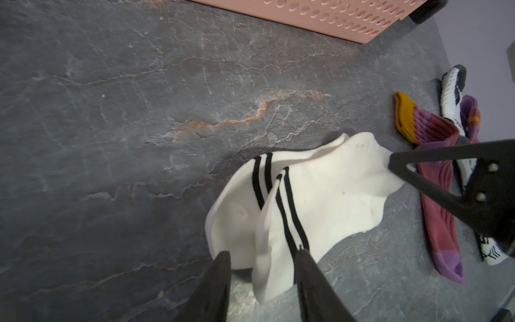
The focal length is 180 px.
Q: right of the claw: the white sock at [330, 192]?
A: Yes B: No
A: A
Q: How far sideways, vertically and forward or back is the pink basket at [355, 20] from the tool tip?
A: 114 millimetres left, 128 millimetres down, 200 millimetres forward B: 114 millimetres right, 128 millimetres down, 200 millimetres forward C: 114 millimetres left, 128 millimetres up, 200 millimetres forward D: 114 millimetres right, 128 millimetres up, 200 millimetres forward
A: D
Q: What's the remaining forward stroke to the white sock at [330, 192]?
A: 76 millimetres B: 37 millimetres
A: A
